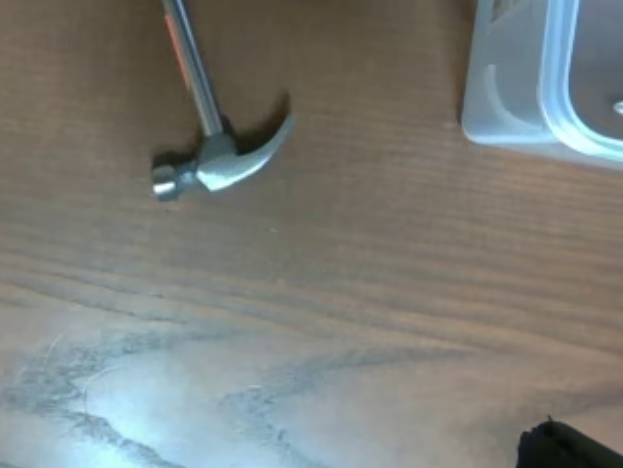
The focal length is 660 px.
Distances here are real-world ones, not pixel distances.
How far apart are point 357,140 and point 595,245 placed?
116 mm

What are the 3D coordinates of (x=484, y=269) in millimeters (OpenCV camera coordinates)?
(75, 15, 306)

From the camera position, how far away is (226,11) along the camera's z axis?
11.09 inches

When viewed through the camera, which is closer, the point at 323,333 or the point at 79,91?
the point at 79,91

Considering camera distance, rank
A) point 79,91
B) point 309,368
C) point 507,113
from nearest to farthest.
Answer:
point 507,113 → point 79,91 → point 309,368

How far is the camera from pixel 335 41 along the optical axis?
0.291 metres

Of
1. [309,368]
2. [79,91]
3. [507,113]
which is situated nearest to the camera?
[507,113]

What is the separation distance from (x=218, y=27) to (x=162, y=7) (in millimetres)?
26

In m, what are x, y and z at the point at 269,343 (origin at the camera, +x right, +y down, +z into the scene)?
(-0.020, 0.048, 0.291)

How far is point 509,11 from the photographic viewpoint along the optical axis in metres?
0.250

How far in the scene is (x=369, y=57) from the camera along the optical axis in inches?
11.56

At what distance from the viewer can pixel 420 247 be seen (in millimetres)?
301

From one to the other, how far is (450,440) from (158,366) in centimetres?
13.4

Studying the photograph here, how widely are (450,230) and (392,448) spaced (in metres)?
0.100

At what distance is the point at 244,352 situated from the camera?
0.950 ft

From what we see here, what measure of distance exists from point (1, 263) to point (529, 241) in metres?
0.234

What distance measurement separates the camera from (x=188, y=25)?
275mm

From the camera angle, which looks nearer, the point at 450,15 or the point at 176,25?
the point at 176,25

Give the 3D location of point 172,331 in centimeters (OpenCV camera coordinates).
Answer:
(-6.1, 4.3, 28.4)

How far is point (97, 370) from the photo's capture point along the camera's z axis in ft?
0.914

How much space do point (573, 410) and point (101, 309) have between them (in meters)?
0.215

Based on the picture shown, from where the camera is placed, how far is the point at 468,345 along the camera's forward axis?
12.07 inches

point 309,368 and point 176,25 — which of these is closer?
point 176,25
